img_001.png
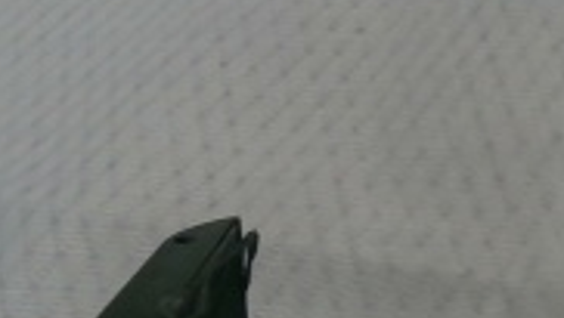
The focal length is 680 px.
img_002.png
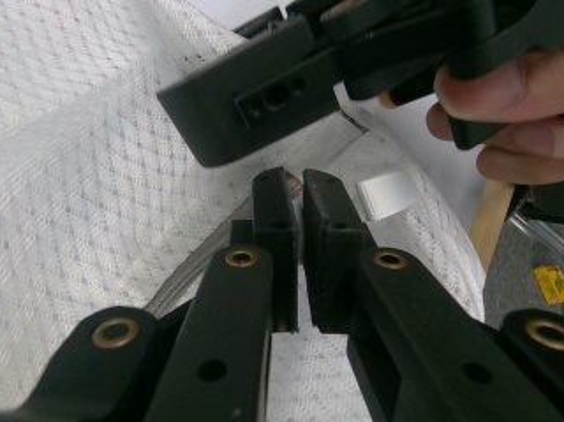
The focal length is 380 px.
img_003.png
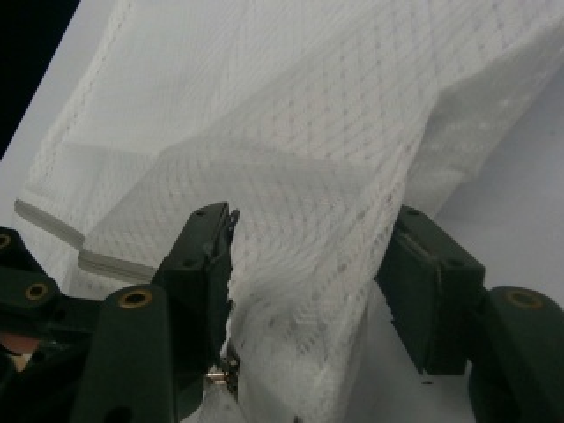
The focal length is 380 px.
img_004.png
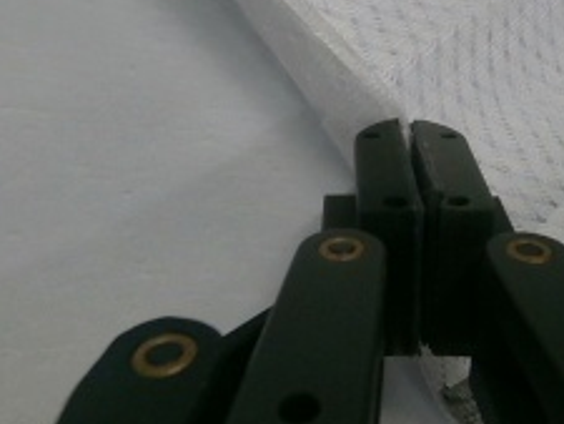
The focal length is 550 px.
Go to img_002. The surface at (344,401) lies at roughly 14.6cm from the camera.
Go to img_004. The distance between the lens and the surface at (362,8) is 13.3cm.
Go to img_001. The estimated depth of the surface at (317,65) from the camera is 16.2cm.
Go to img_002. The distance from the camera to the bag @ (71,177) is 13.5cm.
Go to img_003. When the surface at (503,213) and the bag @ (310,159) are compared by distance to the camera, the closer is the surface at (503,213).
